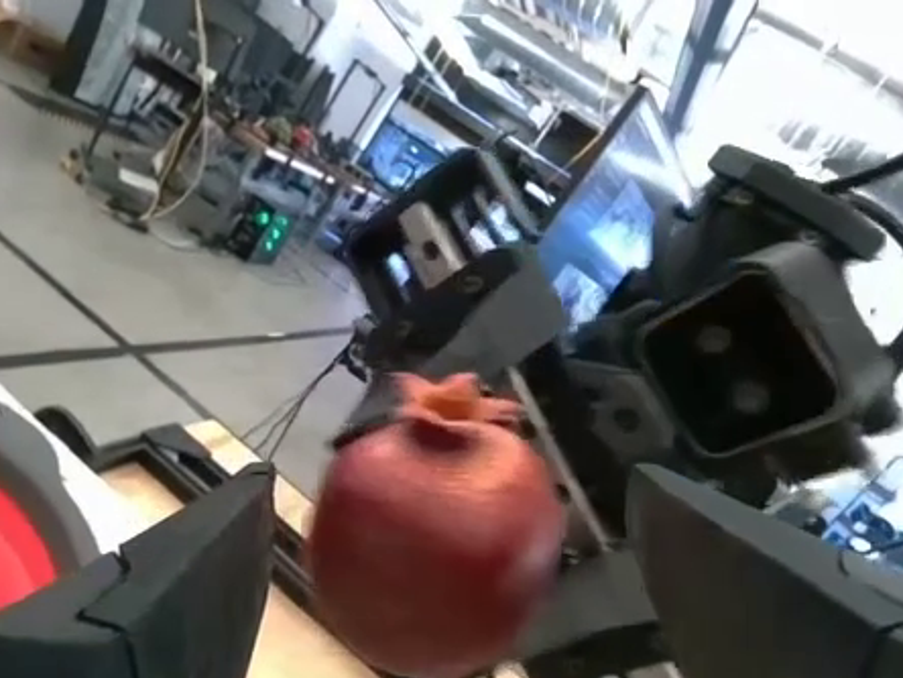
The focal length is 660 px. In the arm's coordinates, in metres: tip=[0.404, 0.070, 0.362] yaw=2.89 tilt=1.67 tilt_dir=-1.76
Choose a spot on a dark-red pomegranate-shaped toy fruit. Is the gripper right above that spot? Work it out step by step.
Dark-red pomegranate-shaped toy fruit: pixel (434, 542)
Where the gripper would land: (431, 512)
Offset right in the picture ≈ 0.003 m
Offset up in the picture ≈ -0.001 m
Picture right, in the arm's axes = (cos(yaw), sin(yaw)) = (cos(2.89), sin(2.89)) = (-0.969, 0.249)
Picture up, in the arm's axes = (-sin(yaw), cos(yaw)) = (-0.249, -0.969)
Move = offset right × picture right + offset up × picture up = 0.003 × (-0.969, 0.249) + (-0.001) × (-0.249, -0.969) = (-0.003, 0.002) m
Target = tip + move = (0.404, 0.070) + (-0.003, 0.002) = (0.401, 0.072) m
Distance to move = √((-0.003)² + 0.002²) = 0.004 m
Lined up (within 0.02 m)? 0.004 < 0.02, so yes
